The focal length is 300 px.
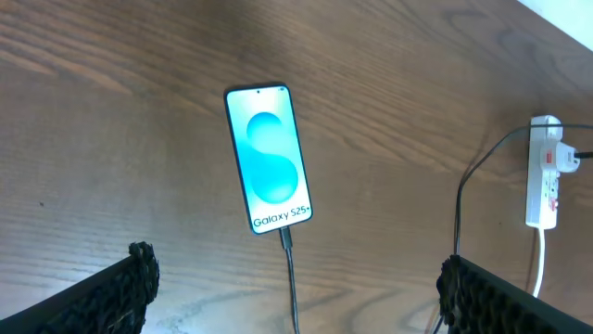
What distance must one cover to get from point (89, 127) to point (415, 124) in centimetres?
39.6

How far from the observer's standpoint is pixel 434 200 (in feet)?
1.472

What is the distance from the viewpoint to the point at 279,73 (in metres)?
0.348

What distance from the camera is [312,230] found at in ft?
1.183

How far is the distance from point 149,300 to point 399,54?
43.4 cm

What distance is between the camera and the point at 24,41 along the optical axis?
0.251m

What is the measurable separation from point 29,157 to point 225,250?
189mm

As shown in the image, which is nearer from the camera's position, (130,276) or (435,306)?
(130,276)

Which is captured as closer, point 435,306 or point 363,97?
point 363,97

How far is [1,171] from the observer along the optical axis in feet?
0.795

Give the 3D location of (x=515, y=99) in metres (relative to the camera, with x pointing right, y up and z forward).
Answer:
(0.396, 0.124, 0.545)

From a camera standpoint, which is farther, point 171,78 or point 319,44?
point 319,44

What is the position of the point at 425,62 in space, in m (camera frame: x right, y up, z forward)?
(0.190, 0.158, 0.450)

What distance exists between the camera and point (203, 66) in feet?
1.024

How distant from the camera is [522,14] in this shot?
562 millimetres

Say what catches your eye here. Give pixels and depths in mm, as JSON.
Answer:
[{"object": "narrow white power strip", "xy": [543, 176], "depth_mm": 531}]

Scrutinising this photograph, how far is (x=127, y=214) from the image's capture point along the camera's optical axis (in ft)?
0.916

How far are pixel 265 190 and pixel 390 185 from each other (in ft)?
0.602
